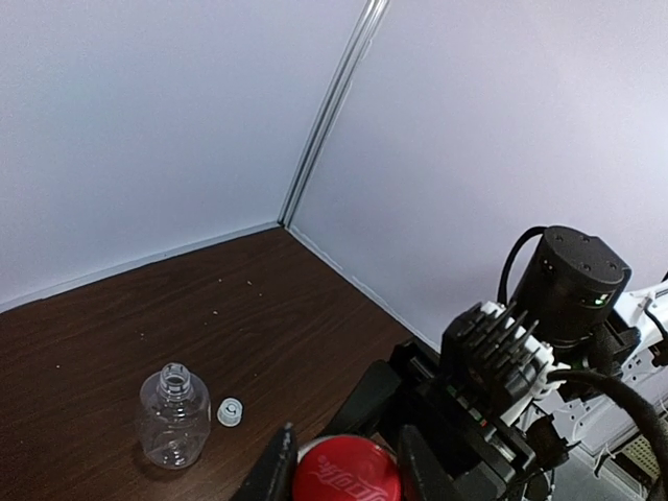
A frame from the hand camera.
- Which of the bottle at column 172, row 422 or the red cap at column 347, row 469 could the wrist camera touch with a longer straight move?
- the bottle
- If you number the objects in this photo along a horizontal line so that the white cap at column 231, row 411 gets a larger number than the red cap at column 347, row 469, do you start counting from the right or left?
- right
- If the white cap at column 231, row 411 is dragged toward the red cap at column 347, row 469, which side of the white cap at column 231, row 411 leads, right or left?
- right
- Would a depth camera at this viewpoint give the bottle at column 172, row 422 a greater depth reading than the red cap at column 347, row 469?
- yes
